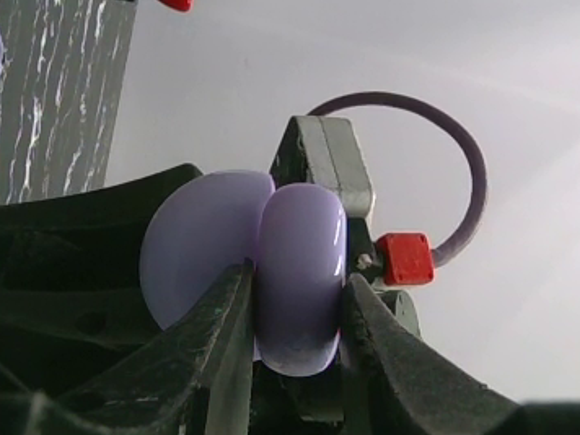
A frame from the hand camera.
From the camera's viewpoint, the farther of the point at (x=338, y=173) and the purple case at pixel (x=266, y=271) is the point at (x=338, y=173).
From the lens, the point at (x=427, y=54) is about 90.3 cm away.
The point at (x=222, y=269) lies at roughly 14.9 cm from the camera.
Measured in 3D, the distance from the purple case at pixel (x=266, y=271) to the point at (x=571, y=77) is 92.4 cm.
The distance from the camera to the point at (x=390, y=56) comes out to 89.7 cm.
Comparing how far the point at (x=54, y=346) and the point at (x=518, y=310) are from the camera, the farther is the point at (x=518, y=310).
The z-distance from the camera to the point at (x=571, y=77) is 92.9 cm.
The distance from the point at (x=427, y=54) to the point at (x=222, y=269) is 82.0 cm.
